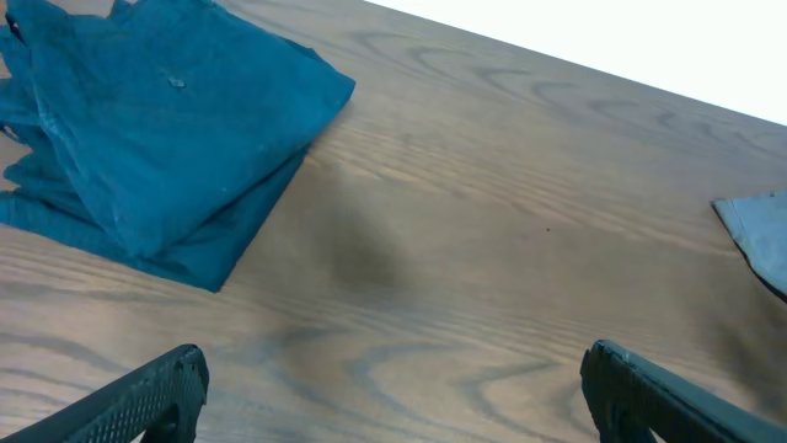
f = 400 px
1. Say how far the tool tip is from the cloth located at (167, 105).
about 375 millimeters
